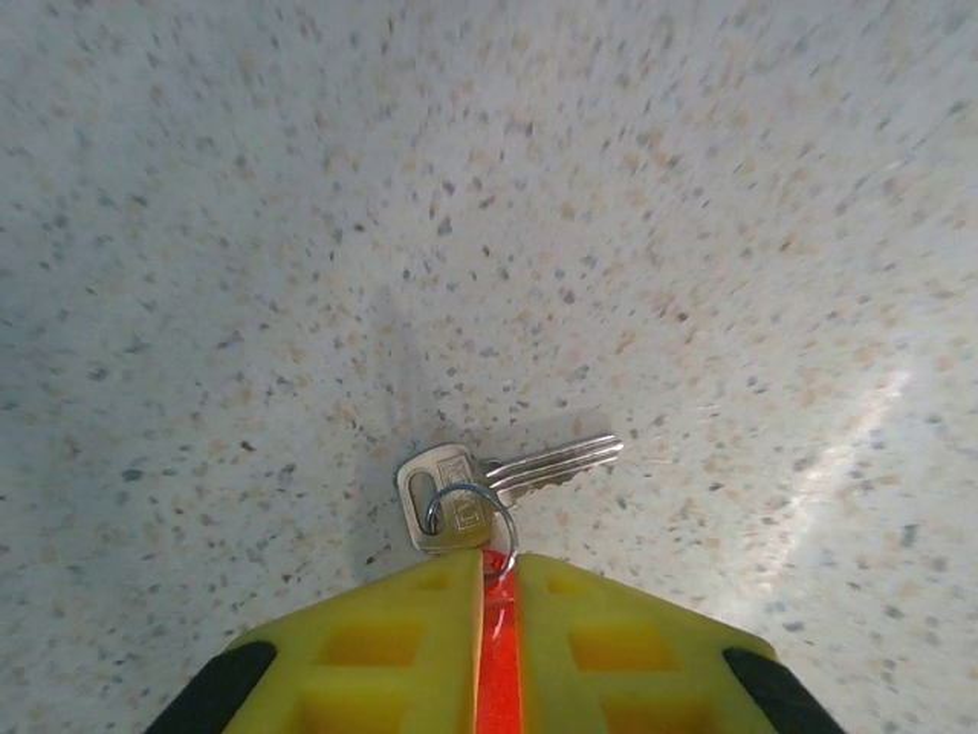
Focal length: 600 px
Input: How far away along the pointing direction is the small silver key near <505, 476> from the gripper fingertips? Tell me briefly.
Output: Roughly 0.045 meters.
